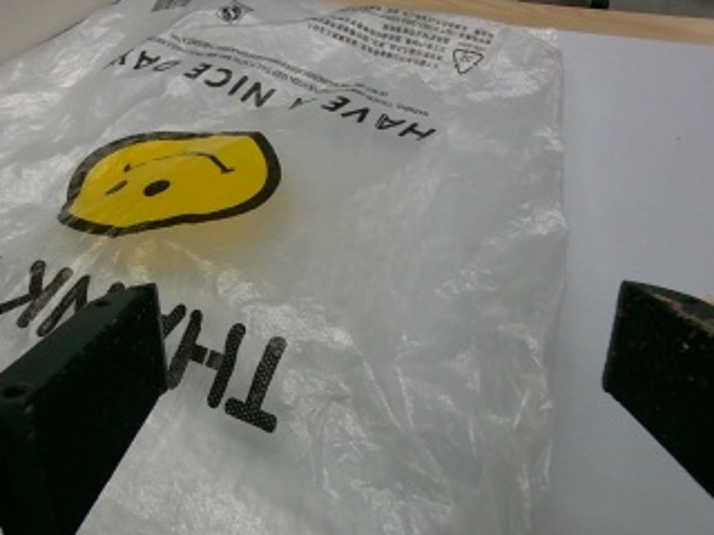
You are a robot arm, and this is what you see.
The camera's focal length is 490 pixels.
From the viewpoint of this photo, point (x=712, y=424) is 72 millimetres away.
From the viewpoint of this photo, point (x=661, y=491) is 138 millimetres away.
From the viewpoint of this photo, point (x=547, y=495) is 138 millimetres away.
